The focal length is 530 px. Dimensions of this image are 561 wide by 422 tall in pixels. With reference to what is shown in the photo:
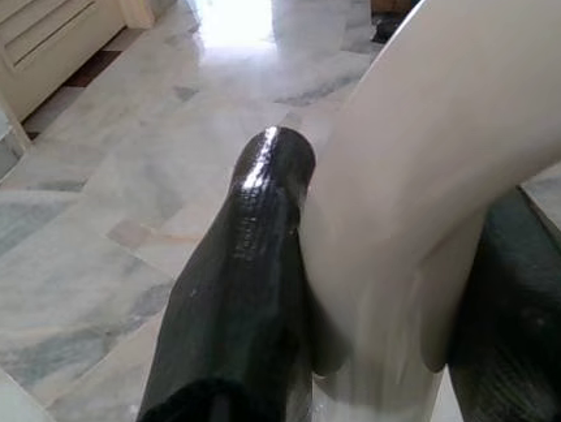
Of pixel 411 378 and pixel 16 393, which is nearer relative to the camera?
pixel 411 378

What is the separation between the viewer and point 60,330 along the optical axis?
999 millimetres

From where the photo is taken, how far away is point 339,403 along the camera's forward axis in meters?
0.078

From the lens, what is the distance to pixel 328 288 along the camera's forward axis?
6.2 cm

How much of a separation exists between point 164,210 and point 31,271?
0.288 meters

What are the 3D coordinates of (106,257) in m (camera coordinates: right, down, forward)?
(-0.355, 0.092, 1.102)

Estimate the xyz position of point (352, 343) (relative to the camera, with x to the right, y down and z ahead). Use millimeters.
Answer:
(9, 16, 65)

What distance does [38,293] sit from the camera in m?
1.064

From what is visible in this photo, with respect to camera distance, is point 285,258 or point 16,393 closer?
point 285,258

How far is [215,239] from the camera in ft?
0.216

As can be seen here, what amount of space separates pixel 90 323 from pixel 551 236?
3.367 ft

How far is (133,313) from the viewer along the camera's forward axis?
996 mm

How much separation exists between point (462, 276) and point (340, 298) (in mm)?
15

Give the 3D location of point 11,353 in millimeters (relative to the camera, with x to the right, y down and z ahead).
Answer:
(-479, 252, 983)

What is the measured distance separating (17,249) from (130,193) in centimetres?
25.9

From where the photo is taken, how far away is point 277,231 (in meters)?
0.064

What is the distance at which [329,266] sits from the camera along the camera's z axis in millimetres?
61

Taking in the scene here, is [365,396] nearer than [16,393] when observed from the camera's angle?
Yes

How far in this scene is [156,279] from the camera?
104.1 cm

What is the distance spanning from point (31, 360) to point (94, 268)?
0.650 feet

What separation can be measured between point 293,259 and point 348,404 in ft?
0.094
